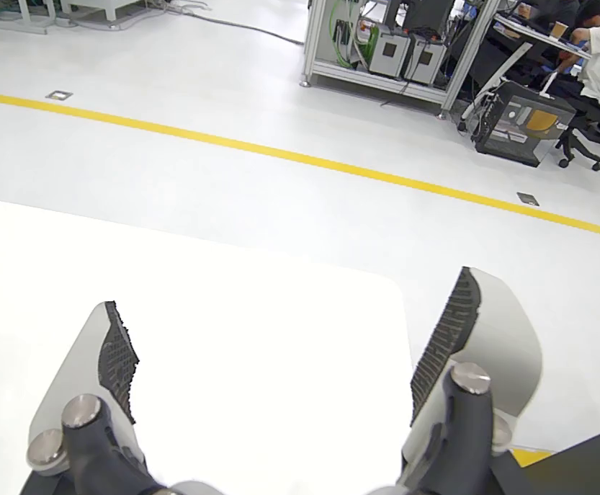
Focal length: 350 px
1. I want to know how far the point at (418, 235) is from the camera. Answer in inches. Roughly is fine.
Maybe 65 in.
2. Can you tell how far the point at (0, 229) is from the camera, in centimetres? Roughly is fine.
41 cm.
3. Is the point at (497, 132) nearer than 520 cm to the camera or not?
yes
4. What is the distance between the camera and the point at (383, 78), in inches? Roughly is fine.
106 in or so.
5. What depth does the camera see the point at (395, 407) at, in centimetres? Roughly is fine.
Roughly 32 cm.
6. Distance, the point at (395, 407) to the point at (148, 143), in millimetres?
Just about 1912 mm.
